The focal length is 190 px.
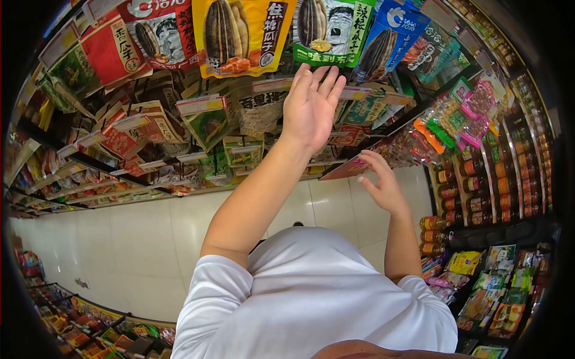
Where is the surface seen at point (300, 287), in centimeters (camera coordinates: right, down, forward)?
(2.1, 15.8, 24.1)

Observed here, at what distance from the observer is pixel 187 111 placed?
0.289 metres

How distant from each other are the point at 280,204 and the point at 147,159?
70.1cm

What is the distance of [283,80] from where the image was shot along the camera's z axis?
0.308m

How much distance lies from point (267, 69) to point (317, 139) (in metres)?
0.164

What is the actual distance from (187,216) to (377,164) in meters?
1.351

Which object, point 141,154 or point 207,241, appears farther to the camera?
point 141,154

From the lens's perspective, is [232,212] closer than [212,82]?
Yes

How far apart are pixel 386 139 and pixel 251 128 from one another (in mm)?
554

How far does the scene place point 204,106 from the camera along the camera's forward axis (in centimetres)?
29.0

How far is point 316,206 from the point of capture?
1.553 m

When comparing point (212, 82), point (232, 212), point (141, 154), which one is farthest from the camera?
point (141, 154)

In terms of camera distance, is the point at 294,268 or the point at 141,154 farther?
the point at 141,154

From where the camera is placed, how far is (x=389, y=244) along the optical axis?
387mm

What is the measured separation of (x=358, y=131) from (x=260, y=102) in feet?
1.734

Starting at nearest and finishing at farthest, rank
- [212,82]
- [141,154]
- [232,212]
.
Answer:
[232,212], [212,82], [141,154]

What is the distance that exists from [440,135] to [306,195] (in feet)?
4.087

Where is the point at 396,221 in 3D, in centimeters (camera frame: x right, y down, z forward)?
(25.1, 9.4, 36.0)

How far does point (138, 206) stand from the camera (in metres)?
1.600

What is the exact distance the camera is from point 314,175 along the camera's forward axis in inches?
58.55

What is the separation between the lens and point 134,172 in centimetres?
64.0

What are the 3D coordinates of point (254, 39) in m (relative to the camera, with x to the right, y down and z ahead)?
(-0.049, -0.217, 0.220)

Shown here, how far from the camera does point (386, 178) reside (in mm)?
373
